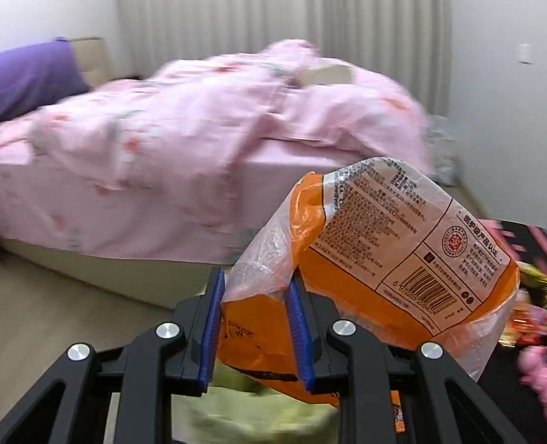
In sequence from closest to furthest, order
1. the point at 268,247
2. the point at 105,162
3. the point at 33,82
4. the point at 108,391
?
1. the point at 108,391
2. the point at 268,247
3. the point at 105,162
4. the point at 33,82

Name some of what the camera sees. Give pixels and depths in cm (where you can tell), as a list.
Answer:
- black-and-pink mat (541,244)
- crumpled orange plastic wrapper (389,254): 13.4 cm

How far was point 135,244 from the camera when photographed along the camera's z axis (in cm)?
73.6

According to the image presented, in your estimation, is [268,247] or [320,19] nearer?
[268,247]

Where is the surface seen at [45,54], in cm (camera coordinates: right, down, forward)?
(-147.3, -108.5, 123.2)

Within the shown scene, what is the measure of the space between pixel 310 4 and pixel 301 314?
230.8 centimetres

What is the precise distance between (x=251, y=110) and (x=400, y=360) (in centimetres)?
55.0

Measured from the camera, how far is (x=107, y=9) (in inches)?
69.10

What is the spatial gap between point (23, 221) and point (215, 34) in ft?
6.437

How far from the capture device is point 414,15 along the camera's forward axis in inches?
62.76

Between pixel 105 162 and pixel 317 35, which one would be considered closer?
pixel 105 162

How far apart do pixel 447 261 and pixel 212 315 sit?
113 mm

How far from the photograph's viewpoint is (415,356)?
6.8 cm

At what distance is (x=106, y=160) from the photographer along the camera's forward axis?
52.6 centimetres

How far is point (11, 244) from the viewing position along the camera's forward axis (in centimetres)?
98.6

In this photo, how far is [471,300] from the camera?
122mm

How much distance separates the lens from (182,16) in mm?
1893

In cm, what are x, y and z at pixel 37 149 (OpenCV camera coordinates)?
(-69.2, -20.7, 63.8)
